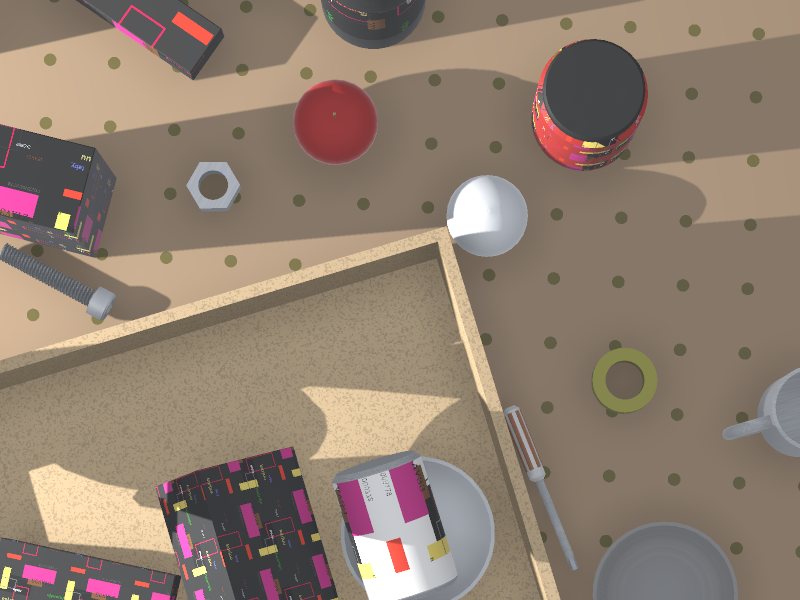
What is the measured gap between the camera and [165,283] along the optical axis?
2.490 m

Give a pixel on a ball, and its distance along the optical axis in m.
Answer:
(487, 215), 2.427 m

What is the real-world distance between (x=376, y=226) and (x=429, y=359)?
0.392 ft

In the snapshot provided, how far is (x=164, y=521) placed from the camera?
246.7 cm

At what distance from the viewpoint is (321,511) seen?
8.095ft

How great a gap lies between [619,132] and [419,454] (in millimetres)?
302

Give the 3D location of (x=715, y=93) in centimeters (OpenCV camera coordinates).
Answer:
(26.3, -17.2, 250.4)

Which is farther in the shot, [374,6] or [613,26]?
[613,26]

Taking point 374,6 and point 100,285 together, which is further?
point 100,285

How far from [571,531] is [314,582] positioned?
0.222m

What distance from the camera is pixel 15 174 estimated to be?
2.328 meters

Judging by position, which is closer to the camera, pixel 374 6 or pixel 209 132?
pixel 374 6

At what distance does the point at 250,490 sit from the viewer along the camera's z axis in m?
2.388

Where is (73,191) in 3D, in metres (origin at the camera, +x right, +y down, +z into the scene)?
(-0.253, -0.084, 2.327)

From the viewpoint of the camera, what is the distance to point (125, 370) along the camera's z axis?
8.135 ft

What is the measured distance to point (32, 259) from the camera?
2475mm

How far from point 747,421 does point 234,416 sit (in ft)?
1.382

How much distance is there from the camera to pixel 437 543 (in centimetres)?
238.0
